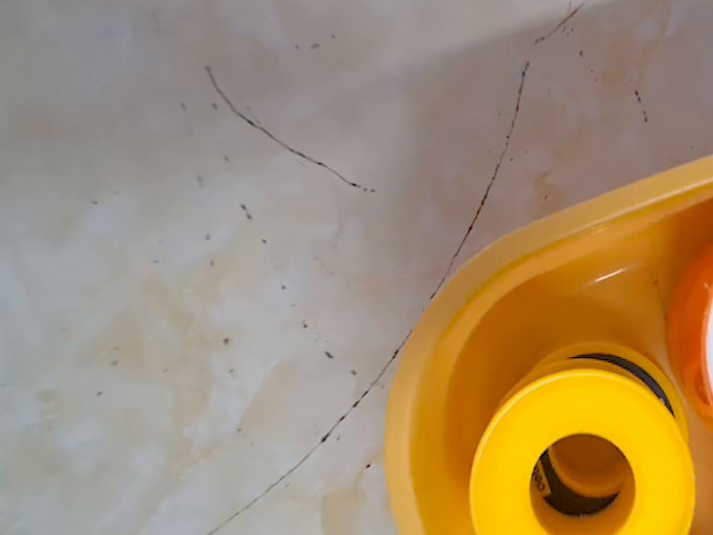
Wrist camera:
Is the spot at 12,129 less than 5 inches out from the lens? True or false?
False

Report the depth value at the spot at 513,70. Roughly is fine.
The spot at 513,70 sits about 8 inches away.

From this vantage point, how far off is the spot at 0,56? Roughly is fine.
Close to 10 inches.

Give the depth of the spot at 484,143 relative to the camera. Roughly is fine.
I'd say 9 inches.

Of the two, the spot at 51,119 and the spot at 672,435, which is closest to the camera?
the spot at 672,435

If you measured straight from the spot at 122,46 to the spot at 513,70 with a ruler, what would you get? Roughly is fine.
Best guess: 5 inches.

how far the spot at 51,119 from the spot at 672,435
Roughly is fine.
My estimate is 8 inches.

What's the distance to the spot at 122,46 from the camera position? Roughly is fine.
Maybe 10 inches.

